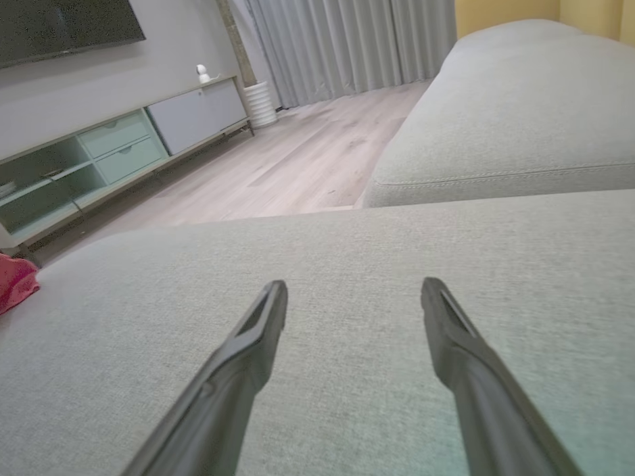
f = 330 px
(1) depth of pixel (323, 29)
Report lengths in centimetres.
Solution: 336.5 cm.
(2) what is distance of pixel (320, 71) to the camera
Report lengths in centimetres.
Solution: 358.6 cm.
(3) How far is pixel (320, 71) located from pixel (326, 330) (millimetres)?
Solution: 3835 mm.
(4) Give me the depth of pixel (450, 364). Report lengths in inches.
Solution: 3.0 in.
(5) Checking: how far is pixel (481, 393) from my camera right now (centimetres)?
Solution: 6.3 cm.
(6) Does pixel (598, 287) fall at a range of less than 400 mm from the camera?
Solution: Yes.
